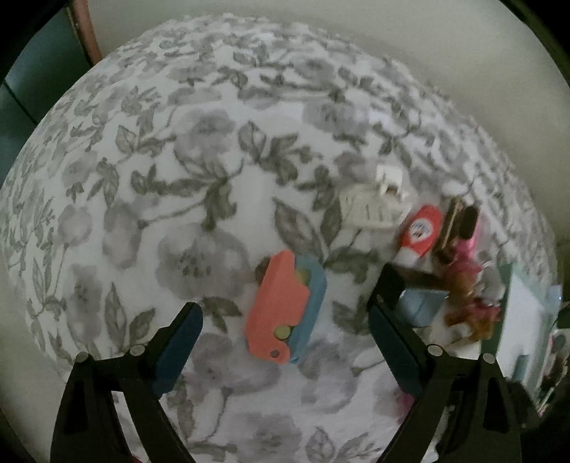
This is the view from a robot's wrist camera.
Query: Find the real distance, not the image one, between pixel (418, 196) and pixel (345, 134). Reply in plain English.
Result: approx 9.7 centimeters
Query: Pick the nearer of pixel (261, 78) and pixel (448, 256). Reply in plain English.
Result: Pixel (448, 256) is nearer the lens.
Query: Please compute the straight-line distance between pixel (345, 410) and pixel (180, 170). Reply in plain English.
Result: The distance is about 24.5 centimeters.
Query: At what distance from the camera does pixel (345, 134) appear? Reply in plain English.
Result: About 19.6 centimeters from the camera.
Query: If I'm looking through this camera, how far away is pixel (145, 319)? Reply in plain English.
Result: It's 13.8 centimeters away.
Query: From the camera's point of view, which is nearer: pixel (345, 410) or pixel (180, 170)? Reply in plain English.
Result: Pixel (345, 410), by the look of it.
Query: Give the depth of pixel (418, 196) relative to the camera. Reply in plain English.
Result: That's 18.8 centimeters.
